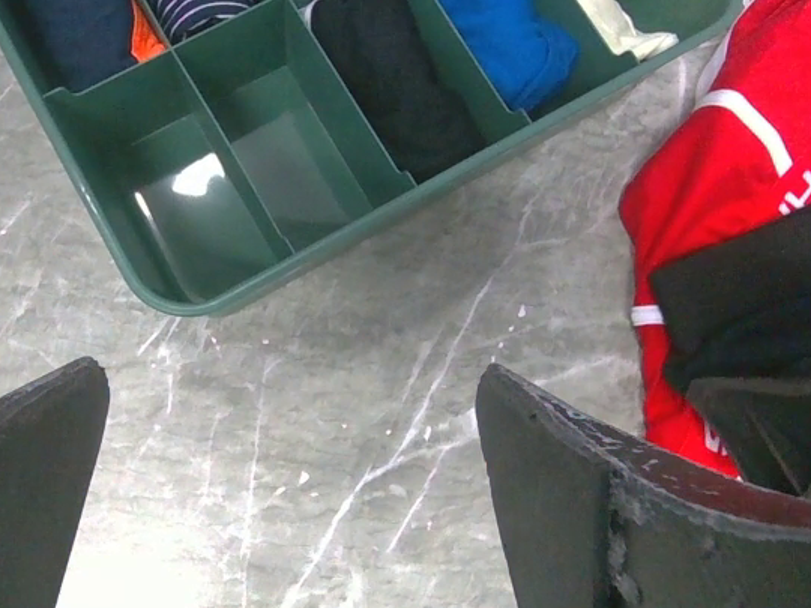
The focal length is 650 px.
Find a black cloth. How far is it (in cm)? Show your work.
Pixel: (362, 21)
Edges: (357, 99), (430, 59)
Size in pixels = √((430 − 357)² + (99 − 59)²) = 83 px
True size ≈ 3.9 cm
Depth = focal length × true size / size in pixels = 650 × 3.9 / 83 = 30.5 cm
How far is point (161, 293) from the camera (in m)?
0.287
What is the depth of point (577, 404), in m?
0.340
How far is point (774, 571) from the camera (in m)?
0.053
